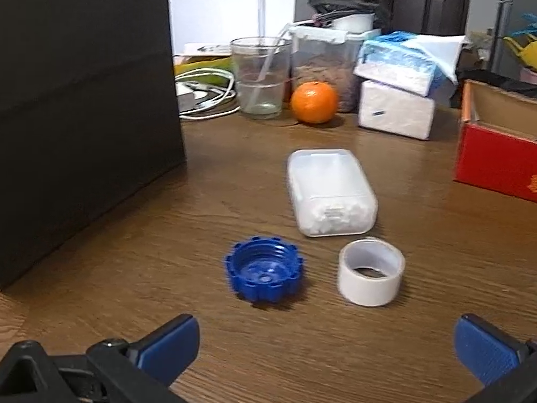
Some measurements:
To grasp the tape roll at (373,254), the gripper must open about 4 centimeters.
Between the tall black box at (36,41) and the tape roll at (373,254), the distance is 30 centimeters.
